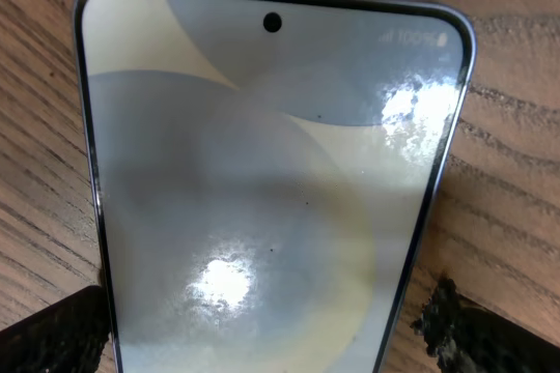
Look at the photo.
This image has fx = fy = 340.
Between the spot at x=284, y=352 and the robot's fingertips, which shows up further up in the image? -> the robot's fingertips
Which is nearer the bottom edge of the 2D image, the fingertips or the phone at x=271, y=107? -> the fingertips
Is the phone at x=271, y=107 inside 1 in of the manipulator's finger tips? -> no
